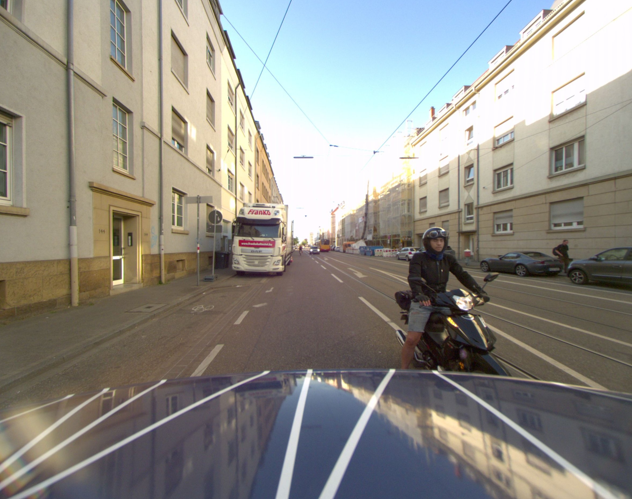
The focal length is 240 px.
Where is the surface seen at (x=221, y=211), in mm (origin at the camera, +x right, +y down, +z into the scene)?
(-6399, -2588, 16264)

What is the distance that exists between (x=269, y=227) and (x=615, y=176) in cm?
1626

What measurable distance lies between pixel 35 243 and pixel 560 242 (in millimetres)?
21542

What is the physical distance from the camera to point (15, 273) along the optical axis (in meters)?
4.33

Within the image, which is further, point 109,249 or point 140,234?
point 140,234

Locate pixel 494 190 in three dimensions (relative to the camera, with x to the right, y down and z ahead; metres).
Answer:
(13.47, -4.45, 18.82)

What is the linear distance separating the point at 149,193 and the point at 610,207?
2009 centimetres

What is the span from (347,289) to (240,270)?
5256mm

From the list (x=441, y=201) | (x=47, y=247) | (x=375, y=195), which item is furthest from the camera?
(x=375, y=195)

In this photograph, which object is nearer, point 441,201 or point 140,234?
point 140,234

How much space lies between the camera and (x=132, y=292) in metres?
7.45

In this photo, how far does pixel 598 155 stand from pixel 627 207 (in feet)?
9.50

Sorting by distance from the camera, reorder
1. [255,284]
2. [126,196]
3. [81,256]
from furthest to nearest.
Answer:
[255,284]
[126,196]
[81,256]

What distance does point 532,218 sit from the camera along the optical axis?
51.7 feet

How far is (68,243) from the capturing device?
17.3 feet

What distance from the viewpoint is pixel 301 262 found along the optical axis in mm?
23773

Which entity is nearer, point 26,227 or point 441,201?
point 26,227

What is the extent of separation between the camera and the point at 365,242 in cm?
5534

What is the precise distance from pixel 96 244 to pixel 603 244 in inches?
807

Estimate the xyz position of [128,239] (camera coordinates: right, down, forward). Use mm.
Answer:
(-5984, -330, 7601)

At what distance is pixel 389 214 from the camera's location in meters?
35.2

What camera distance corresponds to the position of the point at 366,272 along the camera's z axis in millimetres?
14601

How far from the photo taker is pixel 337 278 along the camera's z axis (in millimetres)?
11995
